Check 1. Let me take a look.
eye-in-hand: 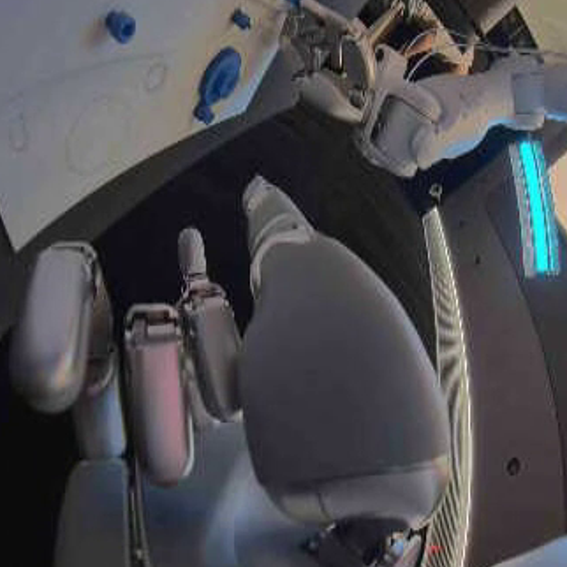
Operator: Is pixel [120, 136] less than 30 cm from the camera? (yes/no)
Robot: yes
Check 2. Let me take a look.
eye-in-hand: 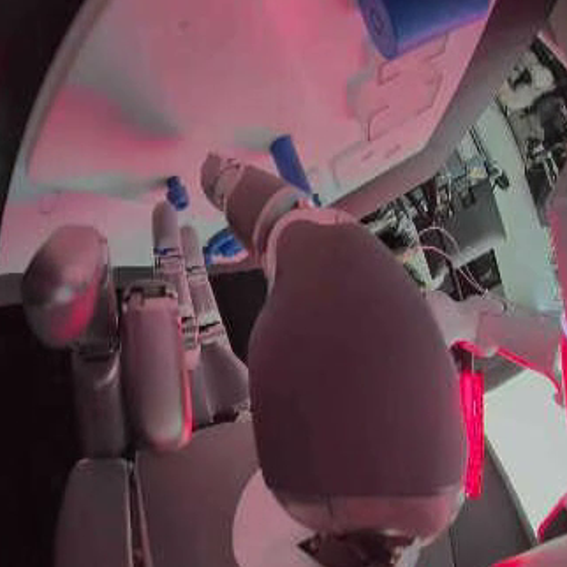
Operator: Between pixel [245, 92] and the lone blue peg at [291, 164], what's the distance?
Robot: about 4.6 cm
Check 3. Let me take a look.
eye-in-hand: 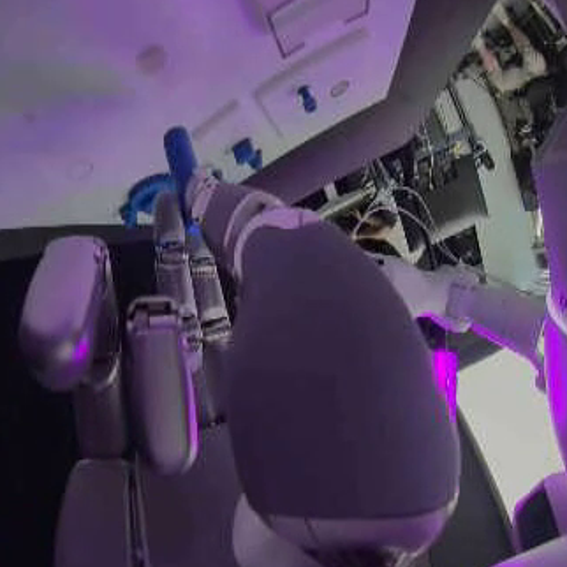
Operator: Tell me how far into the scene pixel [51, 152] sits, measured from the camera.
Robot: about 10.8 cm
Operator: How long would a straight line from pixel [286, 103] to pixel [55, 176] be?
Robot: about 22.2 cm
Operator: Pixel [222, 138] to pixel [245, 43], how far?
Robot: about 10.2 cm
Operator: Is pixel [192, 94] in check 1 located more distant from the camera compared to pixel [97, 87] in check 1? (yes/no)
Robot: yes
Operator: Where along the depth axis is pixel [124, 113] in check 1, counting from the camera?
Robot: about 15.0 cm
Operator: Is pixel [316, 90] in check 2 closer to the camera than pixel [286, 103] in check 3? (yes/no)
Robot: yes
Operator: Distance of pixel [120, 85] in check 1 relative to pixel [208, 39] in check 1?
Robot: about 9.8 cm
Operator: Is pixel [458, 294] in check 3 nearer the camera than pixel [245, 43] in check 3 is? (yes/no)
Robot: no
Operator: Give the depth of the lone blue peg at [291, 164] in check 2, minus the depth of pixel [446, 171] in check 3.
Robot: -117.3 cm
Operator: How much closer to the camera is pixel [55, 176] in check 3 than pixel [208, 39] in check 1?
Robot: 4.5 cm
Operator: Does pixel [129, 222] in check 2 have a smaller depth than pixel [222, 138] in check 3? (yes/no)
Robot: yes
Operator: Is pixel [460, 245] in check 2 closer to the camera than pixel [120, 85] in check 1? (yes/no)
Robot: no
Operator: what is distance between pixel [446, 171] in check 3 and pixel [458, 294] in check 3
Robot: about 125.4 cm
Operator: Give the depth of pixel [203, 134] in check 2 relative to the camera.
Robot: about 12.1 cm
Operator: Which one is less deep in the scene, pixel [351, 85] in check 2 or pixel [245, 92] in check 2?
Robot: pixel [245, 92] in check 2
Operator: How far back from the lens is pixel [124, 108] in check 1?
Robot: about 14.6 cm
